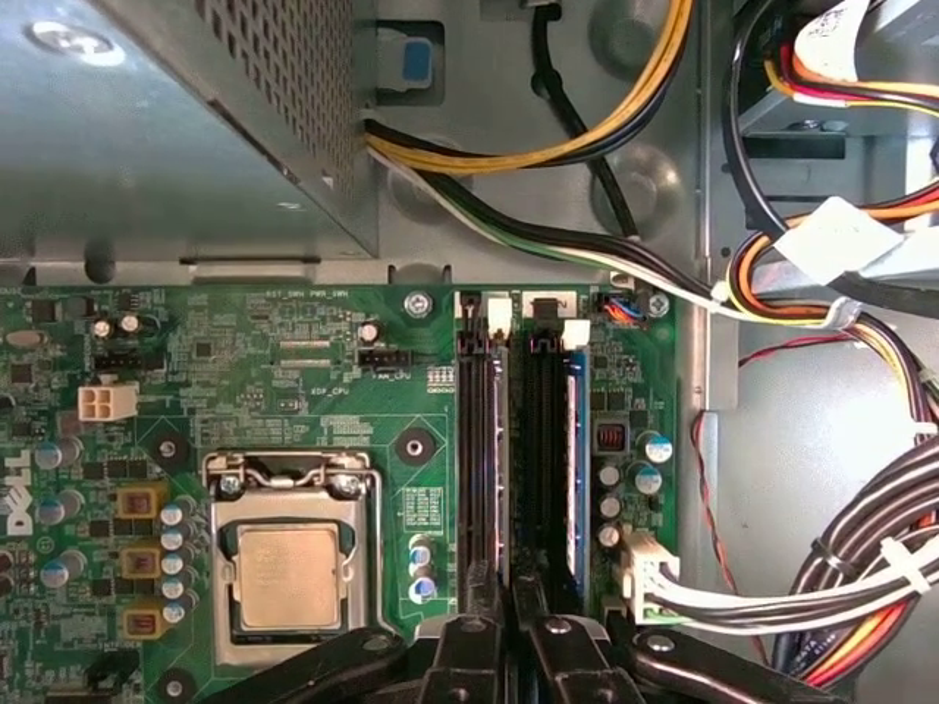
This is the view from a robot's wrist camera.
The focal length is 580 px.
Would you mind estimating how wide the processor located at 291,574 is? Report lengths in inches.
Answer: 1.2 inches.
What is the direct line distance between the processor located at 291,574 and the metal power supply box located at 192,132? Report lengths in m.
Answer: 0.140 metres.
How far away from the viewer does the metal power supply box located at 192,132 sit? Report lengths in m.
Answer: 0.068 metres.
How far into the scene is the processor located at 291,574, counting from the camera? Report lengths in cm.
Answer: 17.3 centimetres.
